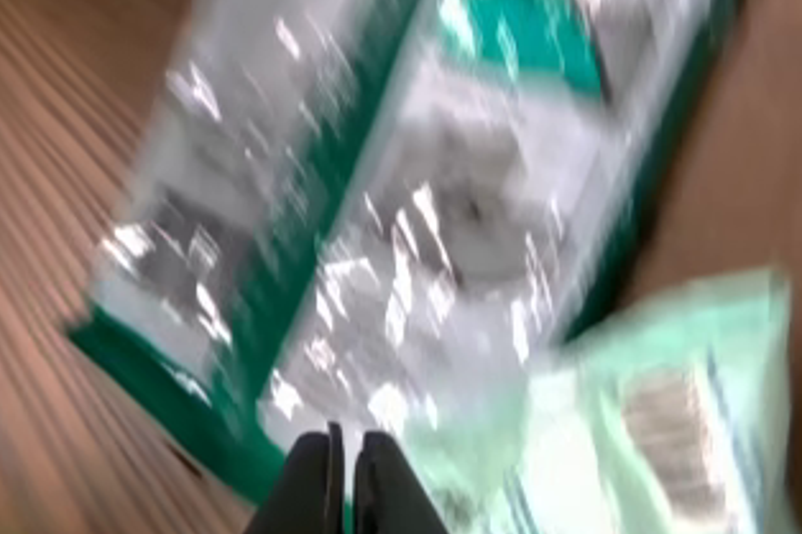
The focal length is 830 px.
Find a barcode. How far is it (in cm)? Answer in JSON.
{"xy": [670, 420], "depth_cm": 15.6}
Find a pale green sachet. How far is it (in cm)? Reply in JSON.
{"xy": [606, 476], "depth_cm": 16.3}
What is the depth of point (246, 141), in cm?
22.2
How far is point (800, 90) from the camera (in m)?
0.160
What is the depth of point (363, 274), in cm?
19.8
